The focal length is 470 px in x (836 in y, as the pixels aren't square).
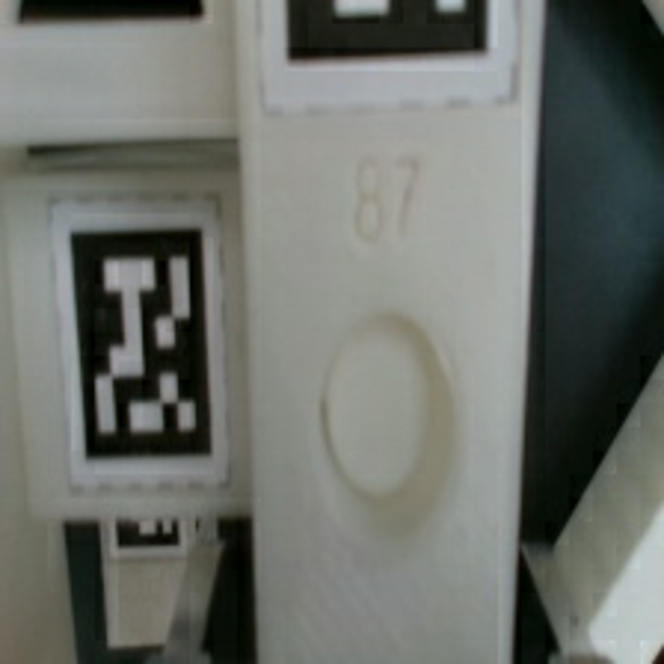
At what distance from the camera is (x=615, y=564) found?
15.0 cm

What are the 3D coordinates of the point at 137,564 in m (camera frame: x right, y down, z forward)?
(-0.065, 0.044, 0.155)

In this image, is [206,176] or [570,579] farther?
[570,579]

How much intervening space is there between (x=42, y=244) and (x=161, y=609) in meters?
0.101

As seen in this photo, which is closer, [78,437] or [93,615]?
[78,437]

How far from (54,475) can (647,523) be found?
0.159 meters

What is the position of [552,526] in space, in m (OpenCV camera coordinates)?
(0.082, 0.043, 0.178)

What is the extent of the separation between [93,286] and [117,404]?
1.2 centimetres

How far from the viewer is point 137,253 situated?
0.250ft

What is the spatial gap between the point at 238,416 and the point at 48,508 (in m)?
0.034

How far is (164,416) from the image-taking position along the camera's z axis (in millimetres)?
79

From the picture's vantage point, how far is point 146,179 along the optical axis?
0.246 feet

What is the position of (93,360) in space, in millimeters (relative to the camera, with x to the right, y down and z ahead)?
(-41, 3, 78)

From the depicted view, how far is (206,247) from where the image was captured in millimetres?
76

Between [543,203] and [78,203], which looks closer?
[78,203]

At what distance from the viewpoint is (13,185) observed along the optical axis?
7.3 centimetres

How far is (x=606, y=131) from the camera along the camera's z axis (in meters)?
0.160

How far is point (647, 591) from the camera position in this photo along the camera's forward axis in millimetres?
145

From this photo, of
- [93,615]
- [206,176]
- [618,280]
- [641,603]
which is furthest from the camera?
[93,615]

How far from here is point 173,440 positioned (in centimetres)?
8.0

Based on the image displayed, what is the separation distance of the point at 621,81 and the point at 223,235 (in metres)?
0.145

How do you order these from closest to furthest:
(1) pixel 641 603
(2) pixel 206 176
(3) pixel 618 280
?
(2) pixel 206 176 < (1) pixel 641 603 < (3) pixel 618 280
